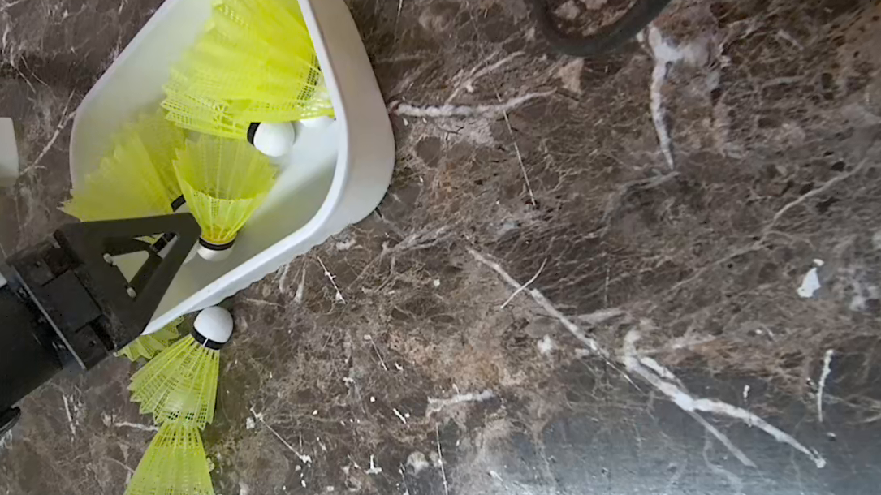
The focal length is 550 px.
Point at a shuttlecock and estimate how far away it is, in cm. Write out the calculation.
Position in the image: (226, 174)
Edge pixels: (176, 166), (248, 217)
Apparent size = √((248 - 176)² + (217 - 166)²) = 88 px
Physical size ≈ 5.8 cm
Depth = focal length · physical size / apparent size = 550 · 5.8 / 88 = 36.2 cm
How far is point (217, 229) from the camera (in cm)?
37.3
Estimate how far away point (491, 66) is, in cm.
28.7
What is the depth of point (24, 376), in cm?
28.2
